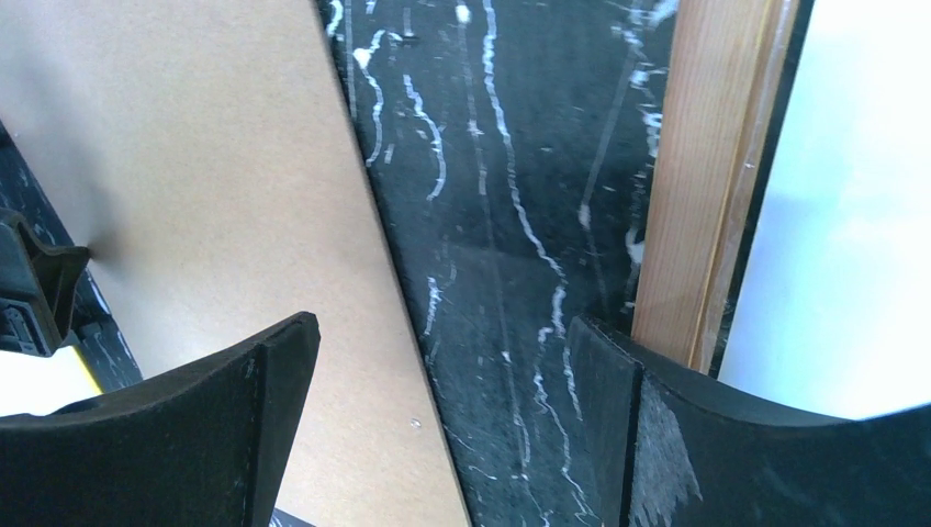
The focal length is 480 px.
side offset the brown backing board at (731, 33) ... 0.064 m to the right
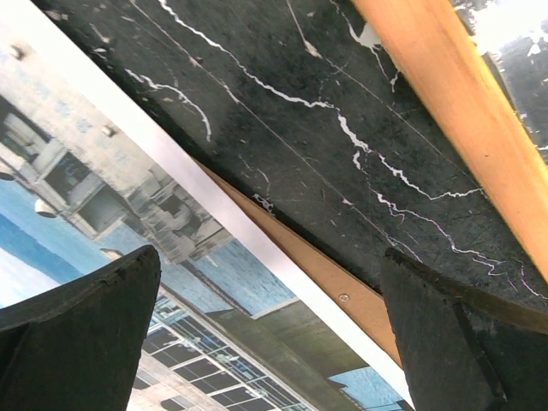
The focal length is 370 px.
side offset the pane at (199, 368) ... 0.048 m to the left
